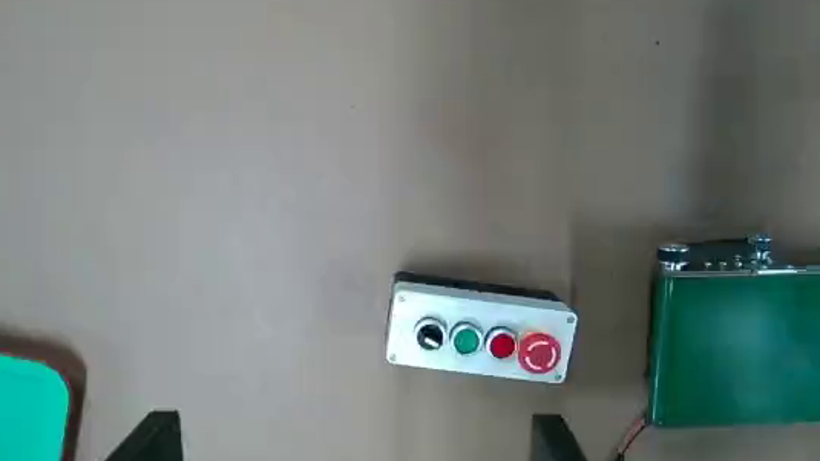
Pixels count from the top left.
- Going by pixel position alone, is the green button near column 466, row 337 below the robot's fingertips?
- No.
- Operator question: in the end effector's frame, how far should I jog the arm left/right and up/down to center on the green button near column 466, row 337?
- Move 7.0cm to the right and 9.5cm down.
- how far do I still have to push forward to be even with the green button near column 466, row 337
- Looks like 37.6cm.
